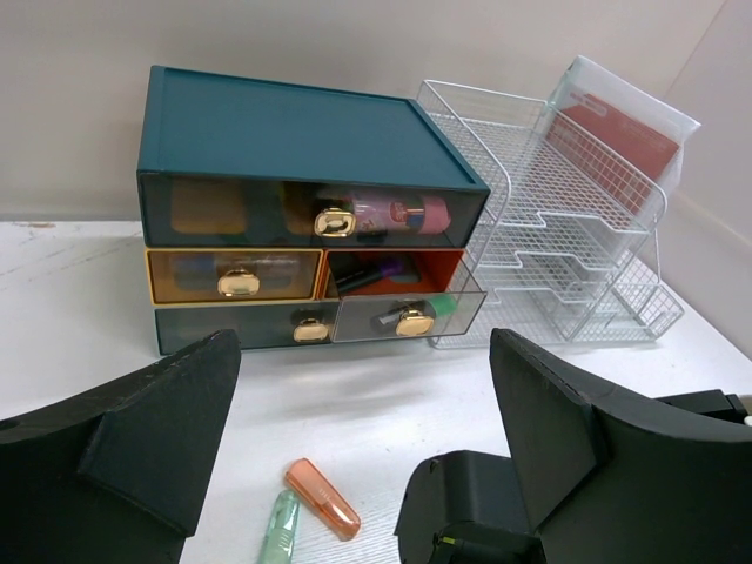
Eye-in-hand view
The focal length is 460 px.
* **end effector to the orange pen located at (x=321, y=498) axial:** 3.3 cm.
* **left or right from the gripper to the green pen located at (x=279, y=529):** Left.
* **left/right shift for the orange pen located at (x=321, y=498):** 4.7 cm to the left.
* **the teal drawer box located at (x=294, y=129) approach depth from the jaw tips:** 34.1 cm.
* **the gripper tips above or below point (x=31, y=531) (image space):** Above.
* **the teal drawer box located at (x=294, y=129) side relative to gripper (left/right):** Left.
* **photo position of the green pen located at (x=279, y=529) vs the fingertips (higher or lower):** Lower.
